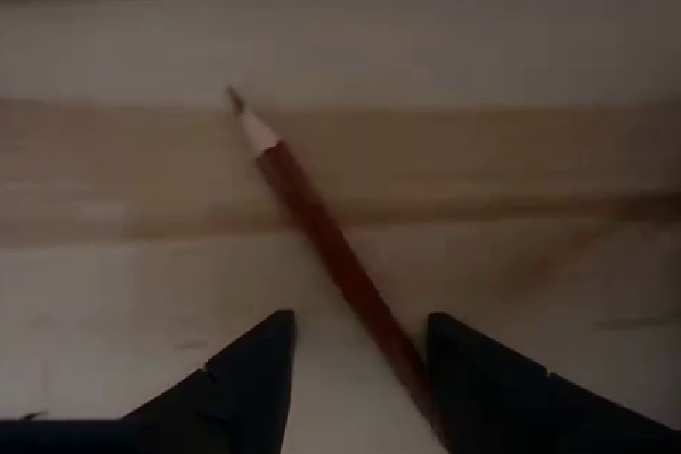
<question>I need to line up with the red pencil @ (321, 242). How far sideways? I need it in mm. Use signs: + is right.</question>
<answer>-11</answer>
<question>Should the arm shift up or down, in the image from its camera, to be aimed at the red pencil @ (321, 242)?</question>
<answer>up</answer>
